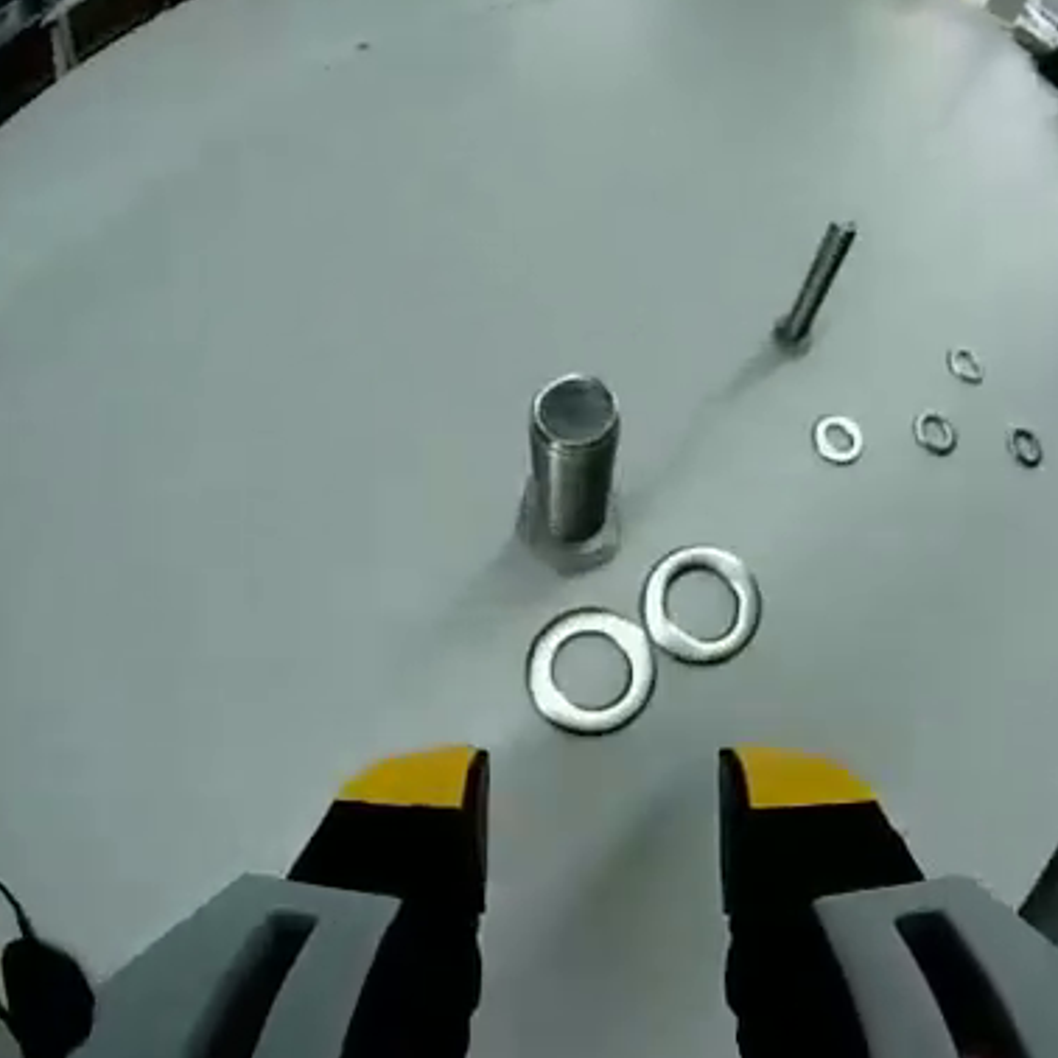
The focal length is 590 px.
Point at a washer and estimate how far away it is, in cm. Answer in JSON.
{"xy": [572, 625], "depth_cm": 16.8}
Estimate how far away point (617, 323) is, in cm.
21.4
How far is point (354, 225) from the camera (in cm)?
23.3
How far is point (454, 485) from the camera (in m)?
0.185
